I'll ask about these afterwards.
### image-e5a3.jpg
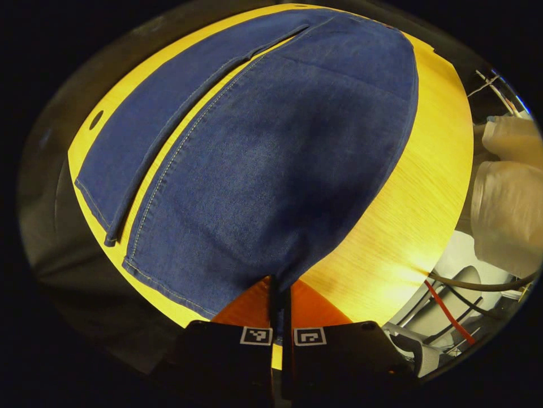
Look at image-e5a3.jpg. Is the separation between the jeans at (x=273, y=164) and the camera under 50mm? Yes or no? no
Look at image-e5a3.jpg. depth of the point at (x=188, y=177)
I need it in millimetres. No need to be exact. It's about 145mm away.
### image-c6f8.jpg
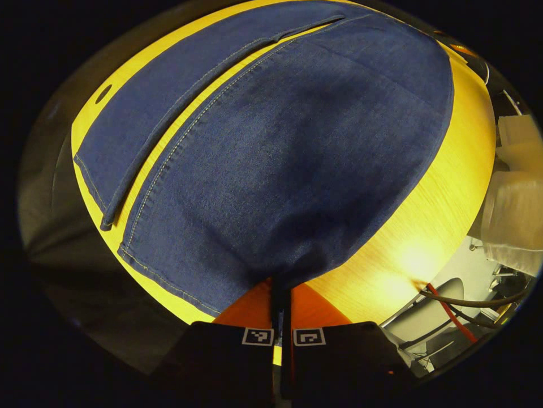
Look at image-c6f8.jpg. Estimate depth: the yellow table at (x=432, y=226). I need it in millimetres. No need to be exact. 109mm.
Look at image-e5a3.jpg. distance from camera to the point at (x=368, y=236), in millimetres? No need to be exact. Approximately 115mm.
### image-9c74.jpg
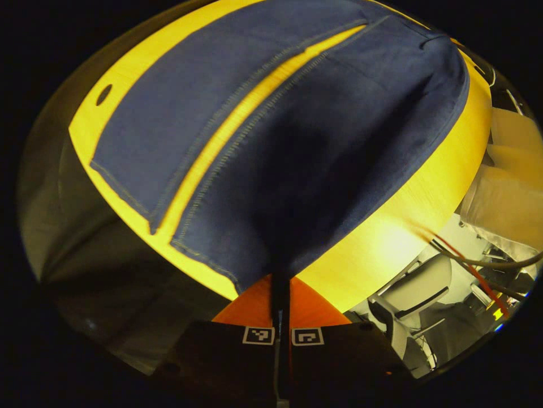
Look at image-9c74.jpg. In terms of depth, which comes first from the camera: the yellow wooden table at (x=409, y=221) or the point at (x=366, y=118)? The point at (x=366, y=118).
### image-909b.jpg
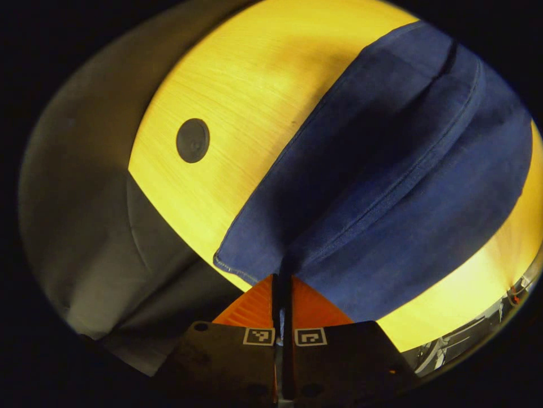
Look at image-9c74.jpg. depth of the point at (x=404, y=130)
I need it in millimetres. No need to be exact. That's 132mm.
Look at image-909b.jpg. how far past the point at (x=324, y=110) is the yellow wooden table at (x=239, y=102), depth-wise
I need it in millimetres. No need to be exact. That's about 24mm.
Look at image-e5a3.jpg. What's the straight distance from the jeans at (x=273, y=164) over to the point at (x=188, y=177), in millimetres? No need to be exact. The distance is about 75mm.
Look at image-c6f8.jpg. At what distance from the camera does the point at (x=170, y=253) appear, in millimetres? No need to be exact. Roughly 136mm from the viewpoint.
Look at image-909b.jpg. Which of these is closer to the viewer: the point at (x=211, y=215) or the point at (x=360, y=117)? Looks like the point at (x=360, y=117).
